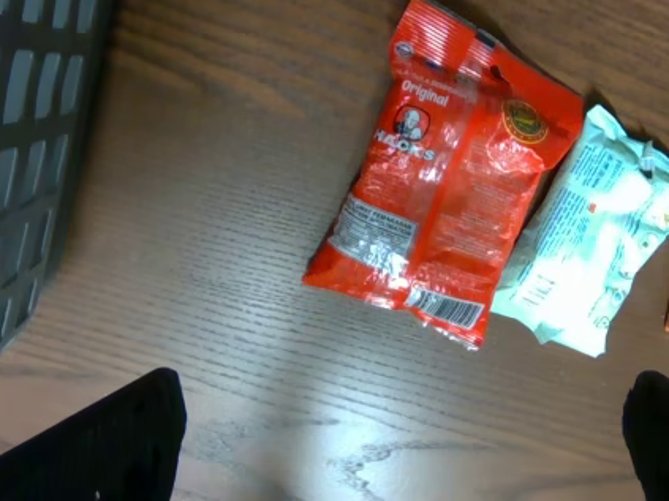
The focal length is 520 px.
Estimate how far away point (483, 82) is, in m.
0.268
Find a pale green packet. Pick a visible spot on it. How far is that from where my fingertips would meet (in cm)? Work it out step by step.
Where the fingertips would meet: at (395, 398), depth ≈ 9.5 cm
Pale green packet: at (620, 201), depth ≈ 28.4 cm
Ahead = object depth - fingertip depth = 28.4 - 9.5 = 18.9 cm
Right of the fingertips ≈ 12.3 cm
Down from the fingertips ≈ -4.2 cm
Distance = √(ahead² + right² + down²) = √(18.9² + 12.3² + (-4.2)²) = 22.9 cm
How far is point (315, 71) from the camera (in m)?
0.281
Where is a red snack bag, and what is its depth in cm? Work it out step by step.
Pixel: (480, 122)
Edges: (400, 308), (500, 46)
Size in pixels = √((500 - 400)² + (308 - 46)²) = 280 px
Physical size ≈ 14.9 cm
Depth = focal length · physical size / size in pixels = 520 · 14.9 / 280 = 27.7 cm
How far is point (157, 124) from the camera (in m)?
0.281
